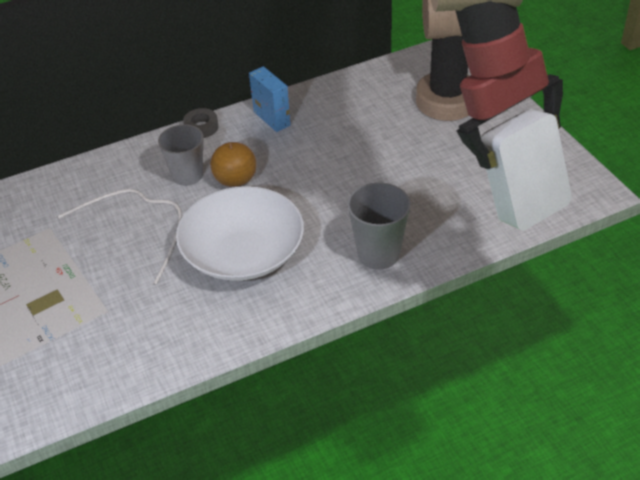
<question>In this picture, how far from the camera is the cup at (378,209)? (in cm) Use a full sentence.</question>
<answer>From the viewpoint of this photo, the cup at (378,209) is 138 cm away.</answer>
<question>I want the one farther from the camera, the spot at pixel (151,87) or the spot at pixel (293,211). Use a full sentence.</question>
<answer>Looking at the spot at pixel (151,87) and the spot at pixel (293,211), the one further back is the spot at pixel (151,87).</answer>
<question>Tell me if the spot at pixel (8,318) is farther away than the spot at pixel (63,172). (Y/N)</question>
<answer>N</answer>
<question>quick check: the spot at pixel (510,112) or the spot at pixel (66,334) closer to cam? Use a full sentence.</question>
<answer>Between the spot at pixel (510,112) and the spot at pixel (66,334), the one more in the foreground is the spot at pixel (66,334).</answer>
